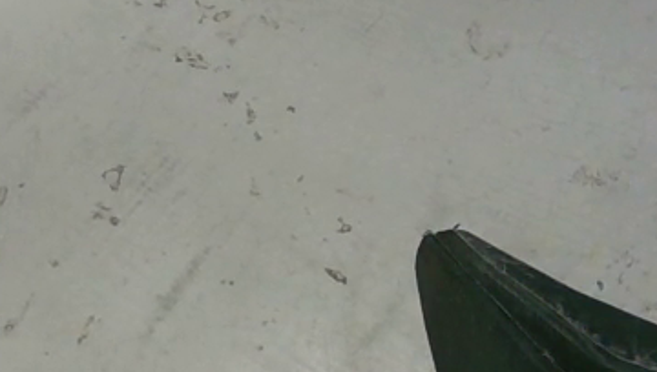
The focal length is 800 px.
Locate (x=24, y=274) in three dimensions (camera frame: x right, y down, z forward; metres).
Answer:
(-0.144, 0.042, 0.363)

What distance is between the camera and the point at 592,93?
0.392 meters

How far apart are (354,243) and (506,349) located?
0.250m

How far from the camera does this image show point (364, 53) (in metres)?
0.414

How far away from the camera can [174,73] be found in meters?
0.416

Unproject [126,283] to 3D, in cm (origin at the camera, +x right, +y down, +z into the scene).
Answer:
(-9.3, 4.5, 35.8)

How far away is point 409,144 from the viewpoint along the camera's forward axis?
38.4cm

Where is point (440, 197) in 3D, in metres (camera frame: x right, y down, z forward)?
(0.049, 0.005, 0.370)

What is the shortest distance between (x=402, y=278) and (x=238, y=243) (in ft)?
0.246

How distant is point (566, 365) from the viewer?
0.310 feet

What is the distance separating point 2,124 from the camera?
0.408 m

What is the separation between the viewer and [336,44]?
1.369 ft

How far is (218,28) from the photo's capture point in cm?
42.9

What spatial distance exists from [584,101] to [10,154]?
0.941 ft

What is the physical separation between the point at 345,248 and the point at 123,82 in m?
0.153

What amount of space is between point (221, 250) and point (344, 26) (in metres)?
0.141

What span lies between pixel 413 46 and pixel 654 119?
0.116 meters

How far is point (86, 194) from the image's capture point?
0.383 metres
